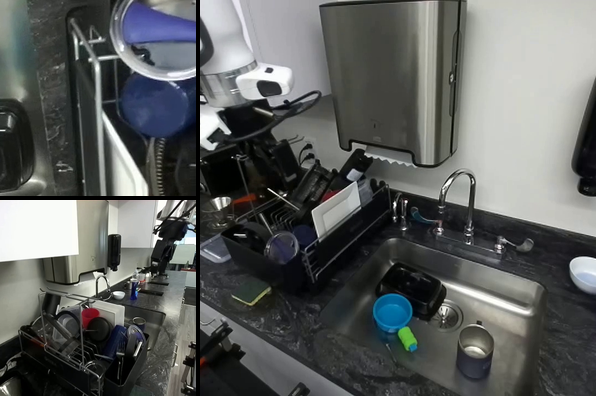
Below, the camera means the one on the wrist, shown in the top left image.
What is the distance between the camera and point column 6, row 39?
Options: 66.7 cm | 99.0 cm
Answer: 66.7 cm
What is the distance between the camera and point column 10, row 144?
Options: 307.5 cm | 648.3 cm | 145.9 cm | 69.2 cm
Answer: 69.2 cm
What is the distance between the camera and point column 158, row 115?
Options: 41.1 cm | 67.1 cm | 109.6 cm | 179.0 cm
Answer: 41.1 cm
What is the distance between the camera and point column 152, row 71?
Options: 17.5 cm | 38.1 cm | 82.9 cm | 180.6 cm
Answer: 38.1 cm
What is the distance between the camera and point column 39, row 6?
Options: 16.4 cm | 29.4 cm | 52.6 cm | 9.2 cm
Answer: 52.6 cm
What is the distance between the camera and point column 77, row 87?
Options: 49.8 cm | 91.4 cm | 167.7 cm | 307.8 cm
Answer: 49.8 cm
